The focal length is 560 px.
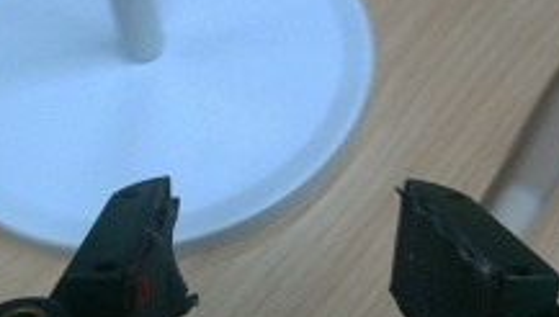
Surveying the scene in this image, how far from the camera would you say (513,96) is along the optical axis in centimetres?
26.2

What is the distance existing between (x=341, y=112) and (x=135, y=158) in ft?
0.293

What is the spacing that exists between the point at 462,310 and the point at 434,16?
0.768 ft

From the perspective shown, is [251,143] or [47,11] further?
[47,11]

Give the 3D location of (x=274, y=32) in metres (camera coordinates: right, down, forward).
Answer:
(-0.003, -0.059, 0.271)

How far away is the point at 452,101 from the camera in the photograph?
26.0 centimetres

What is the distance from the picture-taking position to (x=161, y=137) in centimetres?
23.7

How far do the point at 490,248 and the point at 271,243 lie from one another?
0.145 m

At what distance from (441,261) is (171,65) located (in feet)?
0.645

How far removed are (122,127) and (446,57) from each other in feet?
0.507

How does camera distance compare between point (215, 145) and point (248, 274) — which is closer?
point (248, 274)

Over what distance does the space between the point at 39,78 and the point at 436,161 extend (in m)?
0.182

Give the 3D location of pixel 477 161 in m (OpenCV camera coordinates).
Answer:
(0.083, 0.002, 0.242)

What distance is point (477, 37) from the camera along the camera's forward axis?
0.283 m

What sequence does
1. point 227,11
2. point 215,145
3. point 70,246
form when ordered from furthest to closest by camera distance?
point 227,11, point 215,145, point 70,246

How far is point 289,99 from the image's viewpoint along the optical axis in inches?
9.76

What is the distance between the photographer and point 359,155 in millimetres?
244

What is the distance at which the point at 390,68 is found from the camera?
0.272m

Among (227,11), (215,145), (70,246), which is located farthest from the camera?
(227,11)

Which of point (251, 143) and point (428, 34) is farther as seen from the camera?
point (428, 34)

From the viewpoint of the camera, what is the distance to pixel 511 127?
0.828 feet

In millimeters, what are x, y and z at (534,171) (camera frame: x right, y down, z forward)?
(104, 6, 239)

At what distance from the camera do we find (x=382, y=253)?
21.8cm
